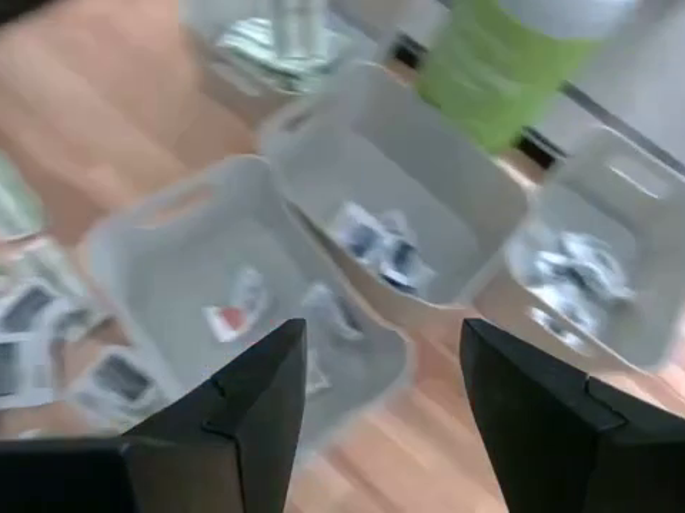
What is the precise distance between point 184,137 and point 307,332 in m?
0.212

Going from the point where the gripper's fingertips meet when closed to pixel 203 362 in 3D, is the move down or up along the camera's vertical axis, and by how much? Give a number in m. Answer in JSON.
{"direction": "down", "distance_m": 0.061}

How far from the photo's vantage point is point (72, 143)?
1.299 ft

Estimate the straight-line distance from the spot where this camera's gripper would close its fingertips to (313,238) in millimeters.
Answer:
249

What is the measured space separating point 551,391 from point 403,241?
0.330 meters

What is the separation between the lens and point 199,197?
336mm

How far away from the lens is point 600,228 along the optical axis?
0.462 m

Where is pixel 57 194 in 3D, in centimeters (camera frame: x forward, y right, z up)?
(37.6, -23.2, 5.1)

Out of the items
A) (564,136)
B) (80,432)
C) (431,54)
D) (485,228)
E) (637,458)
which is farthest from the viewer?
(564,136)

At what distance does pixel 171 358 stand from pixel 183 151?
185 mm

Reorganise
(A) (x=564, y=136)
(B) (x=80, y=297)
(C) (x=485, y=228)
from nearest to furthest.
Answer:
(B) (x=80, y=297) → (C) (x=485, y=228) → (A) (x=564, y=136)

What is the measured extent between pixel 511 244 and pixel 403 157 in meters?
0.142

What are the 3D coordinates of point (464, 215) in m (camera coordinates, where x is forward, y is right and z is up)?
(0.430, 0.114, 0.038)

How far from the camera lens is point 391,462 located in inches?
13.62

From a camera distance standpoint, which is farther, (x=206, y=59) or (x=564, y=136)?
(x=564, y=136)

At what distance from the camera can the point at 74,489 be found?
0.117 feet

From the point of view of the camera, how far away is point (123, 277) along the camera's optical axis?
33.4cm

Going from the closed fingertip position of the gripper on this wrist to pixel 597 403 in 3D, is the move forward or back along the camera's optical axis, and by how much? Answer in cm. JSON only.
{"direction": "back", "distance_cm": 4.4}

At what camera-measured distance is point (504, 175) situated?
0.373 metres

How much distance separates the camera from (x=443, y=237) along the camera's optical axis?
42.7 centimetres

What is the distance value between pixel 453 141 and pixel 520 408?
0.338 m

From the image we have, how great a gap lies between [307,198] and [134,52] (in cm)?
22.6

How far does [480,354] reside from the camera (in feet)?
0.302

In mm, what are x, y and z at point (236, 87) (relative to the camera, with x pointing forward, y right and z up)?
(397, -91, 146)

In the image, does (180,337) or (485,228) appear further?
(485,228)

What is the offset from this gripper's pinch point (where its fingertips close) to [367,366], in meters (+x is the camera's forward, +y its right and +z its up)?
(0.243, 0.008, -0.066)
